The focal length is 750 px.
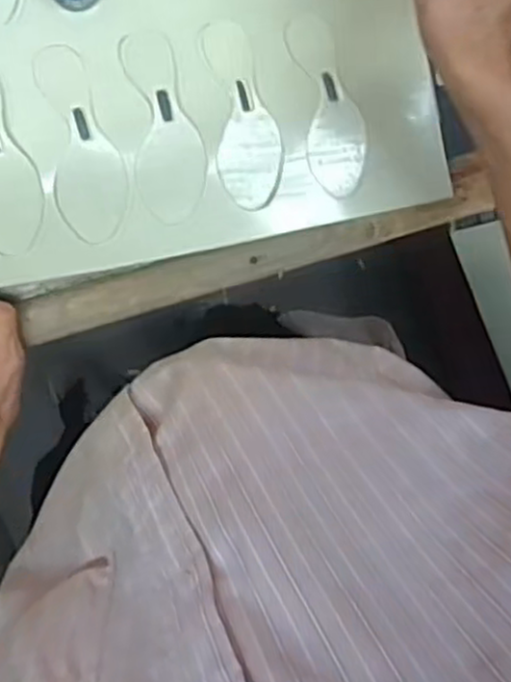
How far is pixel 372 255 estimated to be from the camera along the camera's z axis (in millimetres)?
1587

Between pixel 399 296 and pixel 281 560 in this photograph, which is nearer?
pixel 281 560

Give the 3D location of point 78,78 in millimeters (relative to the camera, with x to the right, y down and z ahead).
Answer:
(-119, -176, 499)

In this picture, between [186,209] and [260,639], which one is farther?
[186,209]

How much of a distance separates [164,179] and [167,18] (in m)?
0.110

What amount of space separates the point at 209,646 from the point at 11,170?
343 millimetres

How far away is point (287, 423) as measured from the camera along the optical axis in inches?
13.83

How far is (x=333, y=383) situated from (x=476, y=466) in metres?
0.087

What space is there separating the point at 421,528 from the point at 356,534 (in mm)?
25

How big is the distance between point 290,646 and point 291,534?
0.043m

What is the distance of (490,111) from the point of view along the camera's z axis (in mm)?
391

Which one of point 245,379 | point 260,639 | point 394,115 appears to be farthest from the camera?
point 394,115

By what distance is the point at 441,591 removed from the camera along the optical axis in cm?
27.1

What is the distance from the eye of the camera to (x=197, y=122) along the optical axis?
1.691ft

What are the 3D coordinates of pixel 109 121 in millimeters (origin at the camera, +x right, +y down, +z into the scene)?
(-99, -149, 507)

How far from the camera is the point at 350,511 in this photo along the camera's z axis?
0.308 m

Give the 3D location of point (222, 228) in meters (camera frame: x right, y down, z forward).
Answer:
(-0.023, -0.081, 0.538)

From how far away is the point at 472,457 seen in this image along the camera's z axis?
1.051 feet

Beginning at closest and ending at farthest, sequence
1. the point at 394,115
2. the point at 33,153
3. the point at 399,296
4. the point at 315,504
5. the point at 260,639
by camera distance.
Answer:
the point at 260,639
the point at 315,504
the point at 33,153
the point at 394,115
the point at 399,296

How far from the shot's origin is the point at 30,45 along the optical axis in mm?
490

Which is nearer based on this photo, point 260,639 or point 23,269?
point 260,639

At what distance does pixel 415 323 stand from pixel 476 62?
1.203m

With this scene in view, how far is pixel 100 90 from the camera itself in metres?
0.503
